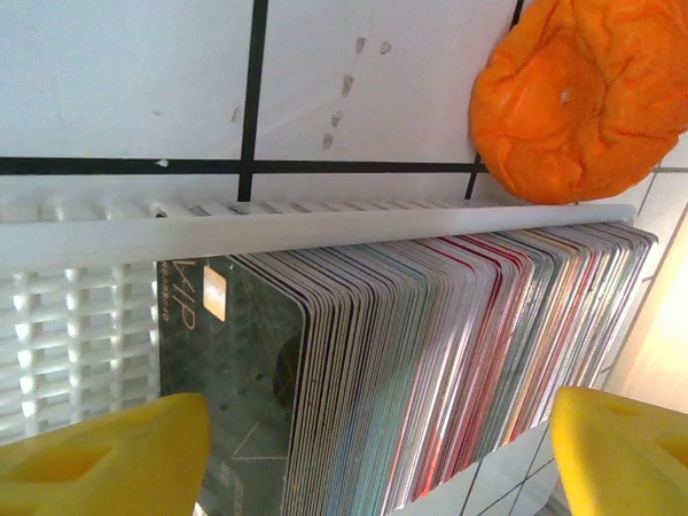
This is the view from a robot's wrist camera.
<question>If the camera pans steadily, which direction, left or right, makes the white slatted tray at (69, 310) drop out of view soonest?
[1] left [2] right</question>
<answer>[2] right</answer>
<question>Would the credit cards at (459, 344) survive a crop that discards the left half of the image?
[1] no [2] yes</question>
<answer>[2] yes</answer>
